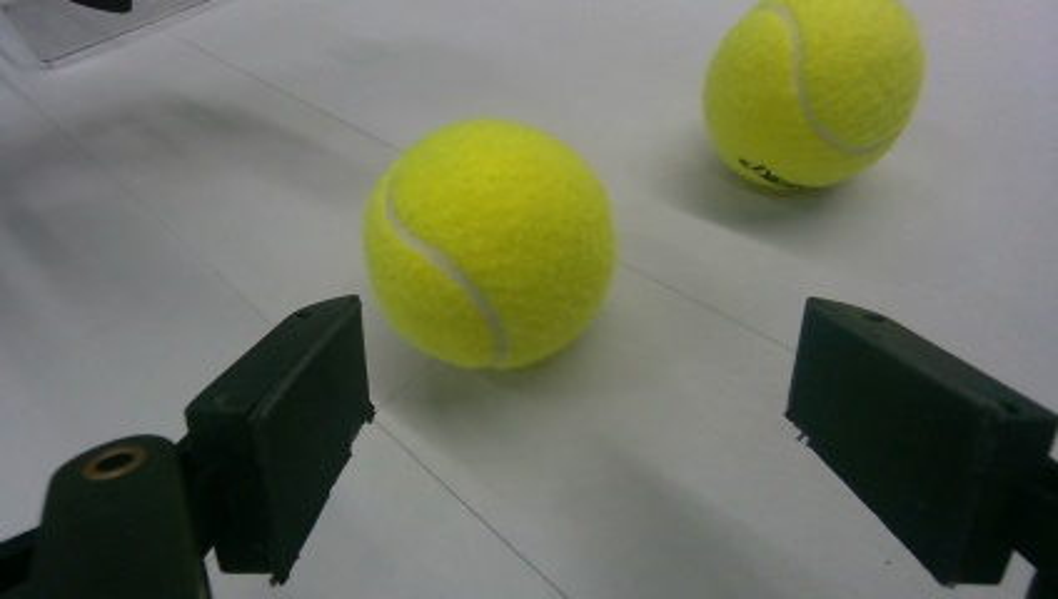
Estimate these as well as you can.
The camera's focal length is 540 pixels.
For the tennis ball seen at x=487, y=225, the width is 2.4 in.
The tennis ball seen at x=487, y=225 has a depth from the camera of 4.7 in.
